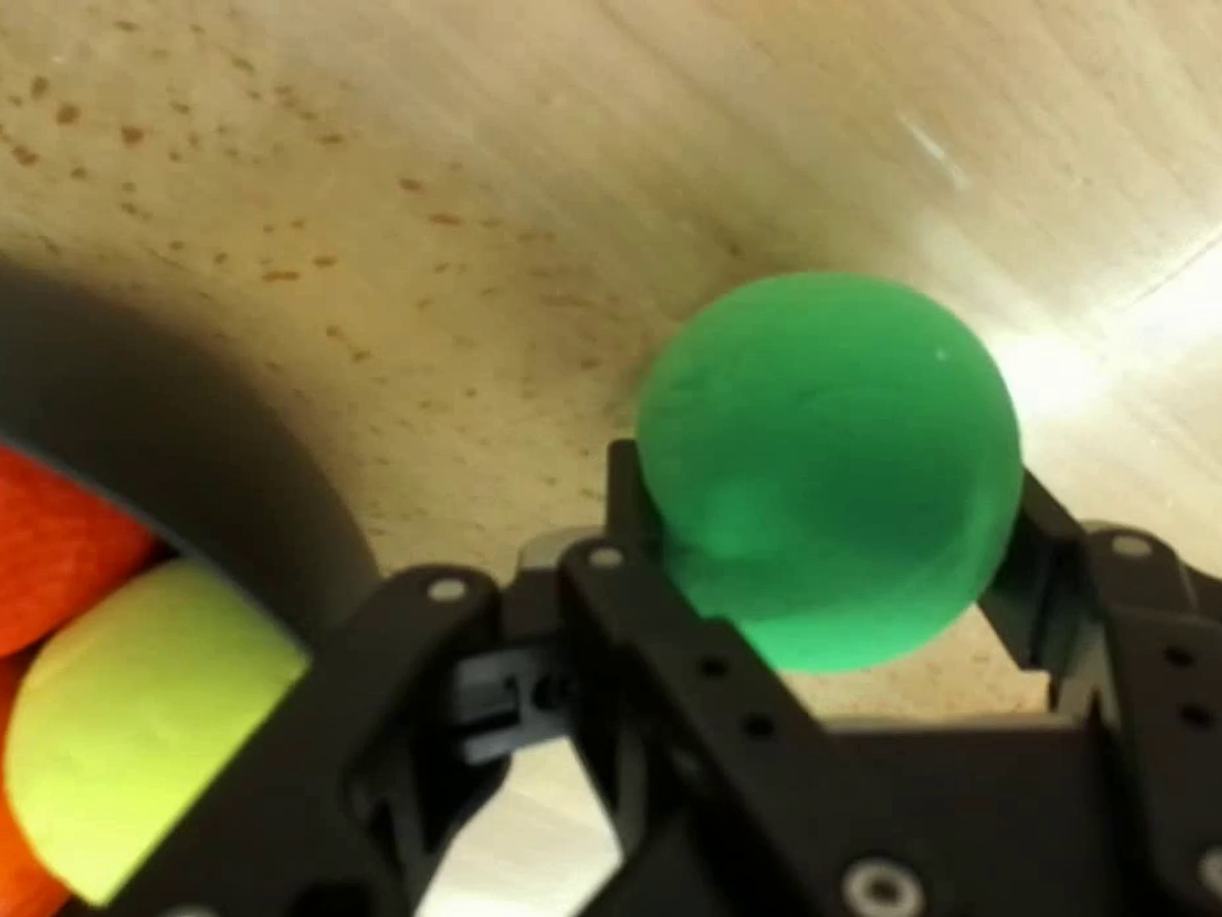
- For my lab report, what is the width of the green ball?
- approximately 0.052 m
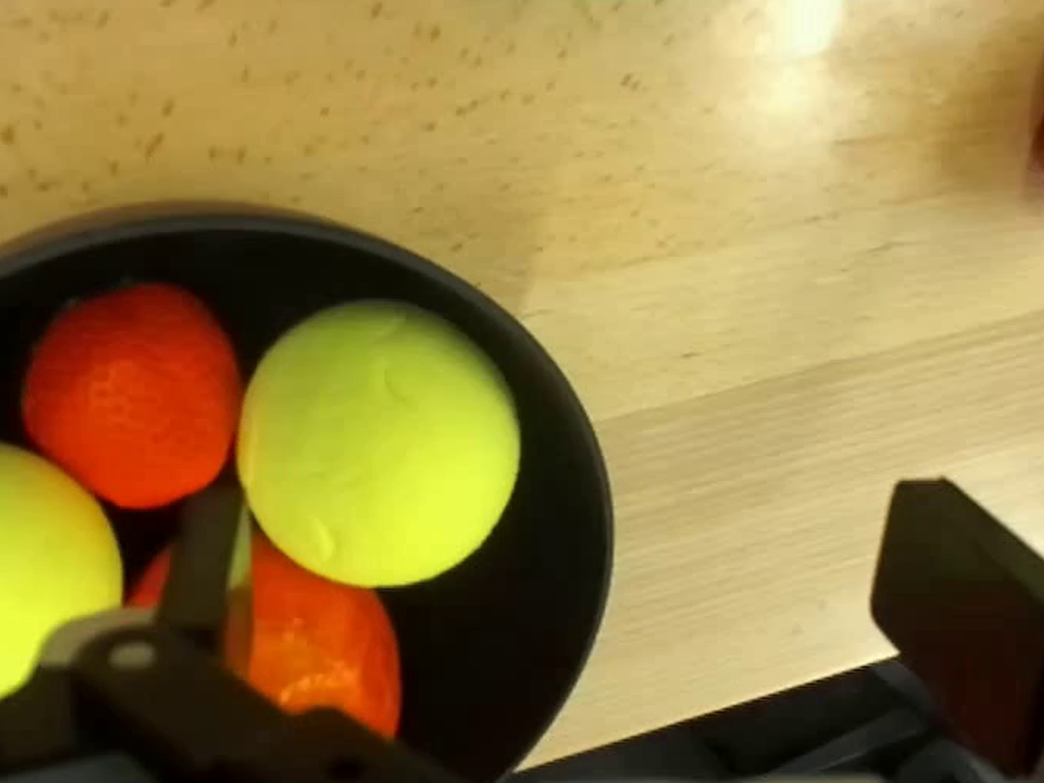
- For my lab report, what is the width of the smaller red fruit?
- approximately 0.044 m
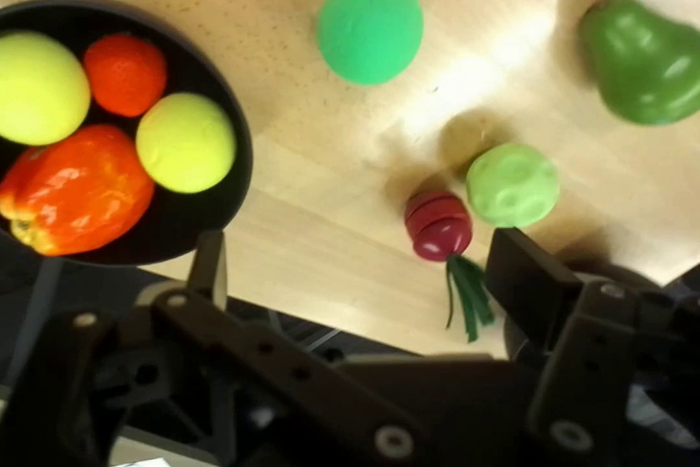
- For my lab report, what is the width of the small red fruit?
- approximately 0.044 m
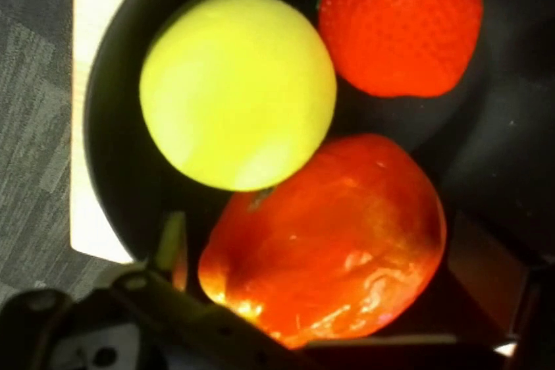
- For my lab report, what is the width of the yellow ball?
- approximately 0.056 m
